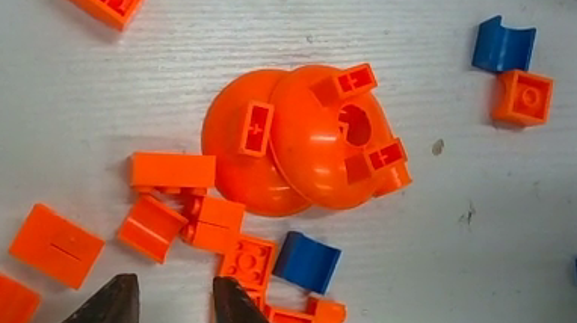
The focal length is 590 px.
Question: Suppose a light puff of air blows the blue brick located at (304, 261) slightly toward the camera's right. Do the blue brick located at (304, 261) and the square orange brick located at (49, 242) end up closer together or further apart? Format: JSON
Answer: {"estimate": "further apart"}

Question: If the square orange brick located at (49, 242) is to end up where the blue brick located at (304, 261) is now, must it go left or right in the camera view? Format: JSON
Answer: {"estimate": "right"}

